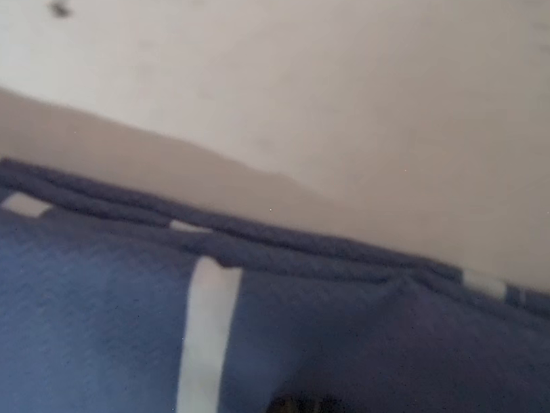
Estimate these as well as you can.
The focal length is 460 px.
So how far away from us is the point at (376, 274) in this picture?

About 8.6 cm.

